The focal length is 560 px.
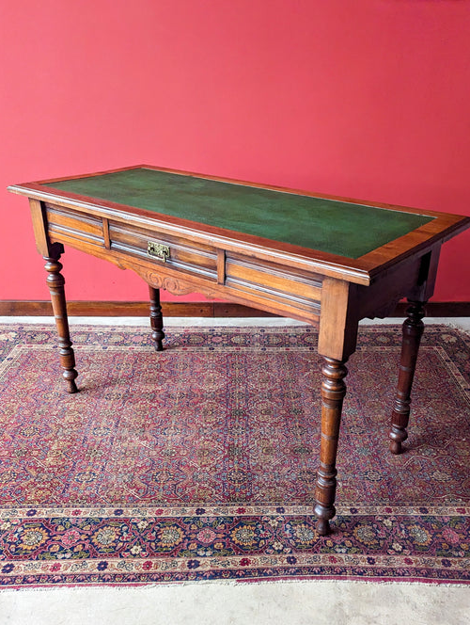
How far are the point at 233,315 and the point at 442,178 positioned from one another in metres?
1.52

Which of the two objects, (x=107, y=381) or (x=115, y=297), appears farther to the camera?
(x=115, y=297)

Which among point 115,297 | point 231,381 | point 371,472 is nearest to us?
point 371,472

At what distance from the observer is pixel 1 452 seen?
2318mm

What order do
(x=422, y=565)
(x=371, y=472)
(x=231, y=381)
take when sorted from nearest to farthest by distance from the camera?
1. (x=422, y=565)
2. (x=371, y=472)
3. (x=231, y=381)

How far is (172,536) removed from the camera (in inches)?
74.5

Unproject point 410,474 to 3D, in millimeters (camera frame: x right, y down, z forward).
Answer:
(693, 642, 2193)

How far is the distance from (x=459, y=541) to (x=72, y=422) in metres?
1.66

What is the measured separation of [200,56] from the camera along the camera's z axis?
124 inches

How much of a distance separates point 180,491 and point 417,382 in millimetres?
1405

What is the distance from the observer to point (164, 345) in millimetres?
3239

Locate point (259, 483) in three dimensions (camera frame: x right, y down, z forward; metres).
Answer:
(0.10, 0.66, 2.15)

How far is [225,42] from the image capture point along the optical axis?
3127mm

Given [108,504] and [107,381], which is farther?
[107,381]

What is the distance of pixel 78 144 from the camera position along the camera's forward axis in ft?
10.9

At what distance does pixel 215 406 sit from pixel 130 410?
403mm

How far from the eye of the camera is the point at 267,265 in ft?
5.53

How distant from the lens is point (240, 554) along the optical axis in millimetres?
1825

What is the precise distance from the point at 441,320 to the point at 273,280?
2.24 m

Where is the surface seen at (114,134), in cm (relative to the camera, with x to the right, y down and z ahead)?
(-71, -105, 330)

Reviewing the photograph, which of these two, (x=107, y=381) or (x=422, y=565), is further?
(x=107, y=381)

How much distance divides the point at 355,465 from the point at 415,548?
17.8 inches

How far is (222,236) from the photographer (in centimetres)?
172
